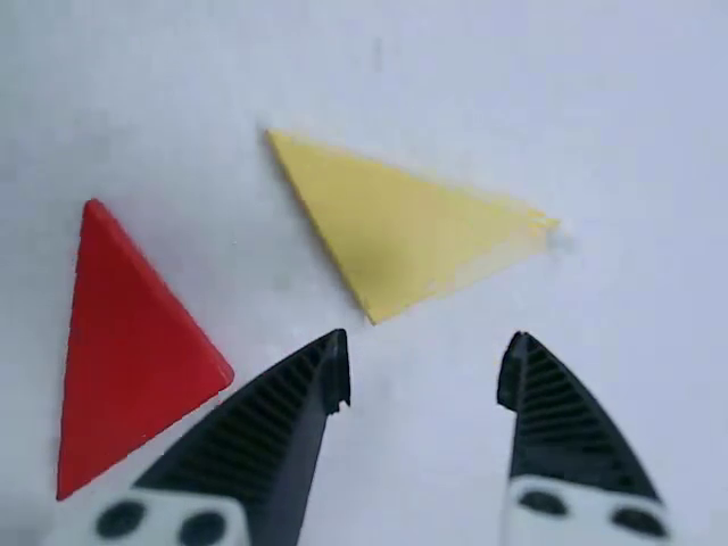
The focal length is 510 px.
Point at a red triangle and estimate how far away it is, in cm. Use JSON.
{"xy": [125, 342], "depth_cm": 15.8}
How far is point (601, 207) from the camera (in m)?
0.171
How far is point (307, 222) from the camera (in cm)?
16.0
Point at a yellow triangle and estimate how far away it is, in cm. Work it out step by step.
Position in the image: (399, 233)
Edges: (371, 323), (413, 174)
Apparent size = √((413 - 371)² + (323 - 174)²) = 155 px
True size ≈ 5.0 cm
Depth = focal length · true size / apparent size = 510 · 5.0 / 155 = 16.5 cm
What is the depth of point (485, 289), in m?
0.172
